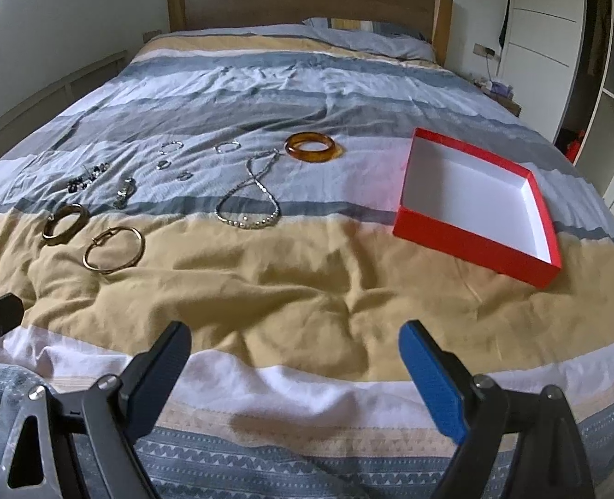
depth at the empty red box at (478, 206): 32.1 centimeters
depth at the spot at (398, 44): 118.6 centimeters
depth at the spot at (430, 146): 37.4 centimeters
depth at the spot at (215, 38): 111.1 centimeters
depth at the spot at (357, 472): 12.7 centimeters
